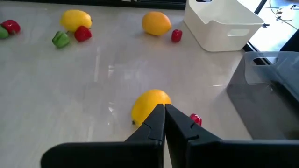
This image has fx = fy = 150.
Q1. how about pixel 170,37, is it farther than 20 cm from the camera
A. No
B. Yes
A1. B

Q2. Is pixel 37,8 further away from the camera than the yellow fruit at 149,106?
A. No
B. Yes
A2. B

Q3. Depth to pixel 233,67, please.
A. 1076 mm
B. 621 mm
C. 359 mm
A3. C

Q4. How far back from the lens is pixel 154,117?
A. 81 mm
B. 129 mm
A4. A

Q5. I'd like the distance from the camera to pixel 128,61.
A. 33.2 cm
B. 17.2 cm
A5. A

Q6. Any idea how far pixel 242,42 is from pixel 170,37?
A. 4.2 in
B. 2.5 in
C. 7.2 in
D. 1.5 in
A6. C

